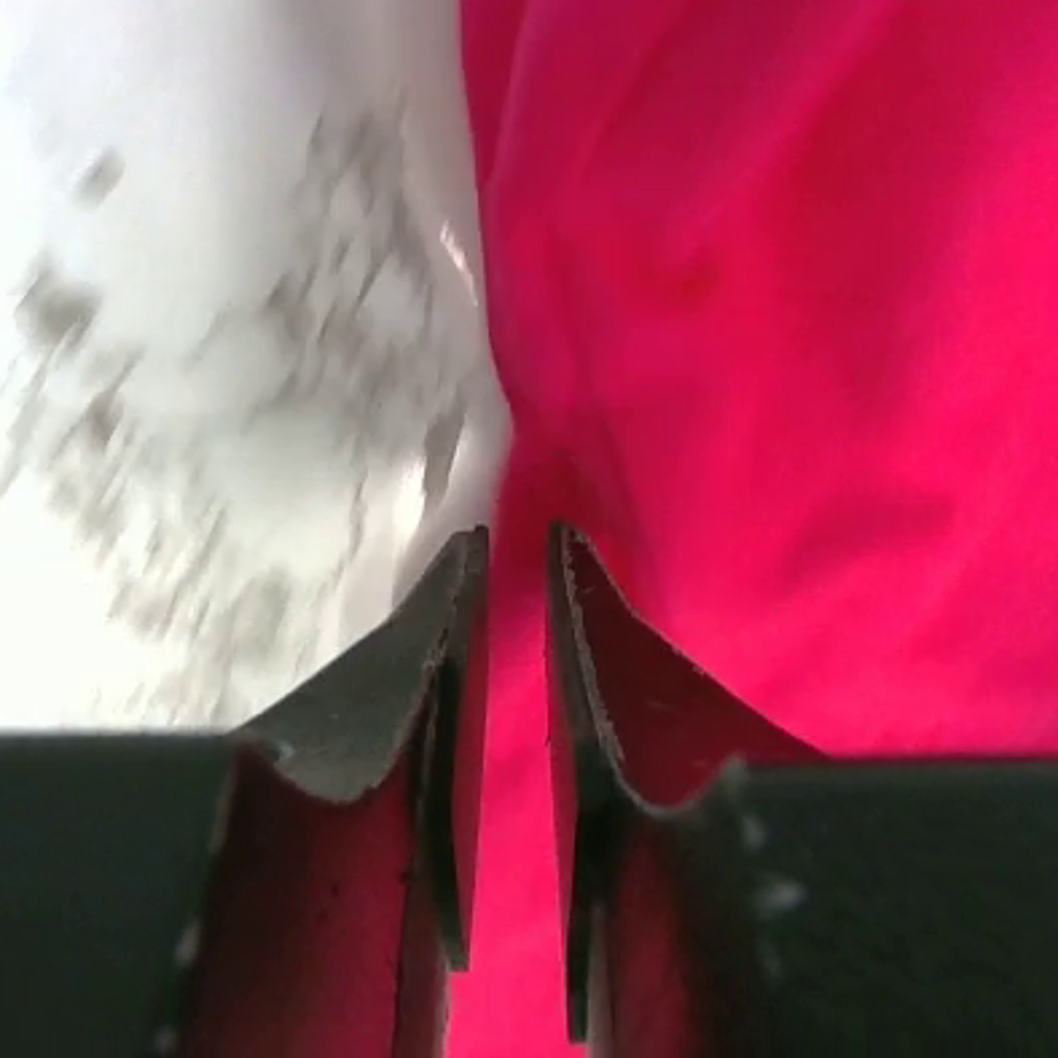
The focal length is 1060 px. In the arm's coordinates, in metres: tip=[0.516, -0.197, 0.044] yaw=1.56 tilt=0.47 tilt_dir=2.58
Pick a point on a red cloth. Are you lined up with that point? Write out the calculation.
Red cloth: pixel (919, 106)
Going straight down, the gripper lands at: (482, 480)
Gap right in the image ≈ 0.061 m
Gap up in the image ≈ 0.057 m
Image right, in the arm's axes = (cos(yaw), sin(yaw)) = (cos(1.56), sin(1.56)) = (0.011, 1.000)
Image up, in the arm's axes = (-sin(yaw), cos(yaw)) = (-1.000, 0.011)
Move = gap right × image right + gap up × image up = 0.061 × (0.011, 1.000) + 0.057 × (-1.000, 0.011) = (-0.056, 0.062) m
New position = tip + move = (0.516, -0.197) + (-0.056, 0.062) = (0.460, -0.135) m
Length of the move = √((-0.056)² + 0.062²) = 0.084 m
Lined up (within 0.02 m)? 0.084 ≥ 0.02, so no
